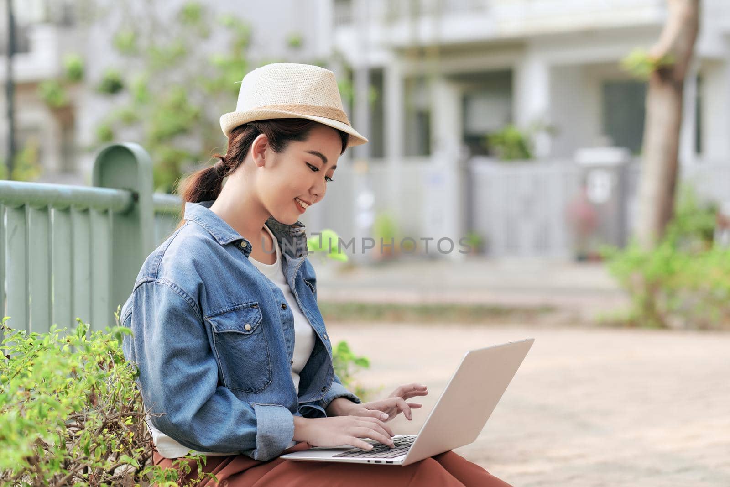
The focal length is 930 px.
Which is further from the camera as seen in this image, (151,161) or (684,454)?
(684,454)

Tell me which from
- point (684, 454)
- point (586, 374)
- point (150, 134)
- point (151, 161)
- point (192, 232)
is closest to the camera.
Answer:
point (192, 232)

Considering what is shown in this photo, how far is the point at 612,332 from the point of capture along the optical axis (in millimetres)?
9211

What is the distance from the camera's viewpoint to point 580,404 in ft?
18.6

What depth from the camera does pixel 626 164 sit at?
49.8 ft

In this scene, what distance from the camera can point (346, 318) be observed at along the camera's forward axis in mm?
10859

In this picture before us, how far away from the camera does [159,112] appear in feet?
45.9

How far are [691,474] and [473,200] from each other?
1276 centimetres

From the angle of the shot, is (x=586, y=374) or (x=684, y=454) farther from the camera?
(x=586, y=374)

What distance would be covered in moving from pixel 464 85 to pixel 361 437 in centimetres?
1809

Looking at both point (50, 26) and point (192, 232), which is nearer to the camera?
point (192, 232)

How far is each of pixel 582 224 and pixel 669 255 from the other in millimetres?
6104

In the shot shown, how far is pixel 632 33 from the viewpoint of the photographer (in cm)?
1695

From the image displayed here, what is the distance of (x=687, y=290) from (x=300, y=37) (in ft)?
24.9

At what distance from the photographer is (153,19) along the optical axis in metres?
15.2

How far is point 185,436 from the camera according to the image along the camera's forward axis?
2.06m

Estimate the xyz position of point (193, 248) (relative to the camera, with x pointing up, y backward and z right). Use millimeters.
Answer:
(-12, -2148, -396)

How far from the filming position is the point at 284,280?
247 centimetres

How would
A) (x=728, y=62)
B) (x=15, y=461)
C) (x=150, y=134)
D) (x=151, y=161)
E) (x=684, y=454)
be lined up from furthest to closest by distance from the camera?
1. (x=728, y=62)
2. (x=150, y=134)
3. (x=684, y=454)
4. (x=151, y=161)
5. (x=15, y=461)

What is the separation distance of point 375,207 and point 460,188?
5.65ft

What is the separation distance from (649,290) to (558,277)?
492 centimetres

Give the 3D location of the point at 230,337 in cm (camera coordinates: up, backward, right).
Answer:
(-22, -214, -31)

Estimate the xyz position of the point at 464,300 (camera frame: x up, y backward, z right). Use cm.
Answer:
(-76, -1244, 133)
